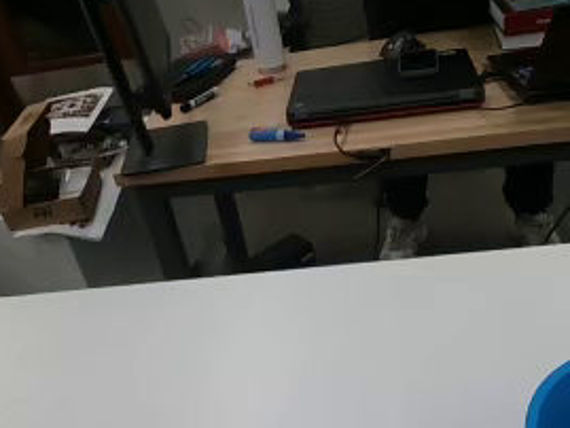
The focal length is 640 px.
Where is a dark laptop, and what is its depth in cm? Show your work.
Location: (363, 92)
Edge pixels: (290, 100), (477, 76)
Span in pixels = √((477 - 290)² + (100 - 76)²) = 189 px
Real span ≈ 35.8 cm
Distance from the camera = focal length × real span / span in pixels = 640 × 35.8 / 189 = 121.2 cm
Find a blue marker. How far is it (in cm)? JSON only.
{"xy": [259, 134], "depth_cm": 125.3}
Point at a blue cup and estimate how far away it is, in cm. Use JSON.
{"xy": [547, 422], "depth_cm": 40.6}
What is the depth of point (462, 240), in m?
2.07
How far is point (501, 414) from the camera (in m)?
0.51
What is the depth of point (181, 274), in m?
1.42
